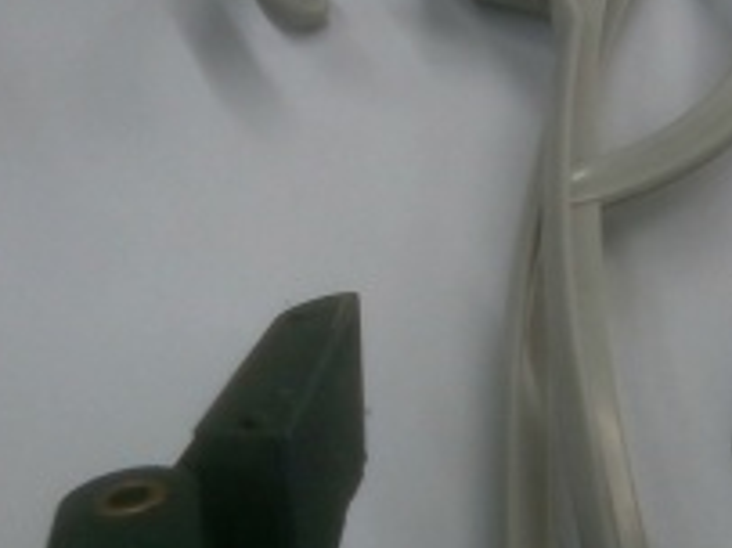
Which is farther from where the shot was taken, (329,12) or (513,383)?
(329,12)

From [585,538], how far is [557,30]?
0.109 metres

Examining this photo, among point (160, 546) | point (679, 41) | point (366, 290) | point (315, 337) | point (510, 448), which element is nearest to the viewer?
point (160, 546)

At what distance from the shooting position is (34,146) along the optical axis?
0.602ft

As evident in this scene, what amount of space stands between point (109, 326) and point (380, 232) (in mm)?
55

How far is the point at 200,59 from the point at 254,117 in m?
0.022

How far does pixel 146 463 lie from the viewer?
5.73 inches

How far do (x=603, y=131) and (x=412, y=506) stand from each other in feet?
0.299

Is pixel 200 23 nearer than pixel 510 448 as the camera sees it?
No

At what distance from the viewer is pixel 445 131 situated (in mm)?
173

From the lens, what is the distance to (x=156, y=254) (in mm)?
166

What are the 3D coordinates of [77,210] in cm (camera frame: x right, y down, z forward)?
(-5.9, -1.3, 17.4)

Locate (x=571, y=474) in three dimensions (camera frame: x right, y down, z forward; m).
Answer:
(0.034, 0.033, 0.126)

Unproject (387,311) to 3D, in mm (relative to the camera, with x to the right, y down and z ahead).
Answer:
(5, 7, 154)

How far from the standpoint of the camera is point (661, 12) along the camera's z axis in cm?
18.4

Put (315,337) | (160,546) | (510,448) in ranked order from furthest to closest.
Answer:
(510,448)
(315,337)
(160,546)

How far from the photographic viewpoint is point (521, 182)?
0.165 metres

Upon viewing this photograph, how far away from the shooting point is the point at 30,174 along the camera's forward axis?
18.0 centimetres

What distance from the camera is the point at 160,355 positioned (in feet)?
0.509

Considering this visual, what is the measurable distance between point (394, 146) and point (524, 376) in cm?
6.1

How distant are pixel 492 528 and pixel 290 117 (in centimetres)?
10.0

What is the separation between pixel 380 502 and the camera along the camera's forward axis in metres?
0.136

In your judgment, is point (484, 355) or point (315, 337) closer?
point (315, 337)
